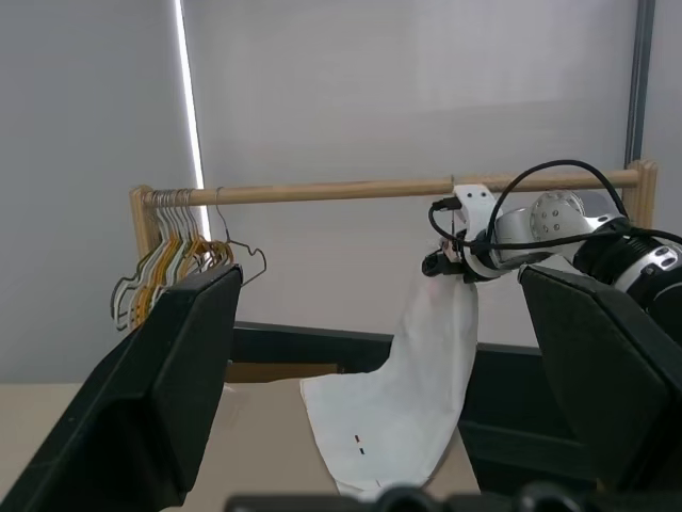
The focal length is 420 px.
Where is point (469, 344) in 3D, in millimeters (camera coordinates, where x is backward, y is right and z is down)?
(-518, 160, 110)

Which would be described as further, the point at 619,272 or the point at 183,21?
the point at 183,21

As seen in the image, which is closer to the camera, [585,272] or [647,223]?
[585,272]

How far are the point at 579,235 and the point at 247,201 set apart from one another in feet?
1.557

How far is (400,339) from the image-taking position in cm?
60.3

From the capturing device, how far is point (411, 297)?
0.574 meters

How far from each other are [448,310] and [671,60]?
823 mm

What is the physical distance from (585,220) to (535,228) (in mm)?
44

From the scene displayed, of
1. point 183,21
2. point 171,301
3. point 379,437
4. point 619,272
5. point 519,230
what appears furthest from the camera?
point 183,21

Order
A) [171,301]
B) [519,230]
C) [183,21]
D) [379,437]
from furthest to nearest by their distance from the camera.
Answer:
[183,21]
[379,437]
[519,230]
[171,301]

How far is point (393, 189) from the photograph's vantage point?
59.5 cm

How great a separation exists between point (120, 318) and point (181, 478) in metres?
0.579

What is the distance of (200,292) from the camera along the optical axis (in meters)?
0.078

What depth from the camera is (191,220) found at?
669 mm

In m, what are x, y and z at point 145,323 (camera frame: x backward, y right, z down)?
(-0.071, -0.033, 0.012)

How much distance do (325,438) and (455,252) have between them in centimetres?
28.7

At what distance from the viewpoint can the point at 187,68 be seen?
3.782 ft

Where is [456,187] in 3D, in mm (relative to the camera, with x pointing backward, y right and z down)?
(-468, 130, -77)

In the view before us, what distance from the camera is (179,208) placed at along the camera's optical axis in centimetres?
65.9

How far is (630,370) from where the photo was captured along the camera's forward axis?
0.067 meters

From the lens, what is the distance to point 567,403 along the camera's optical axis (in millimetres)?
86
